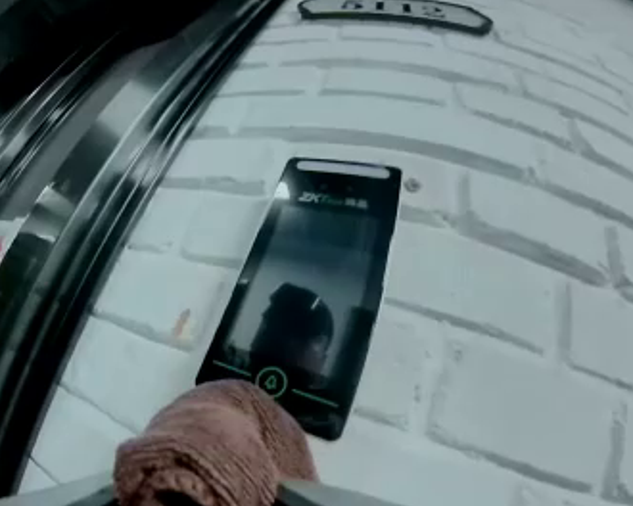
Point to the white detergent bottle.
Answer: I can't spot any white detergent bottle.
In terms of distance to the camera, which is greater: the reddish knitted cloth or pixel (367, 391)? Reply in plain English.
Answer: Pixel (367, 391) is more distant.
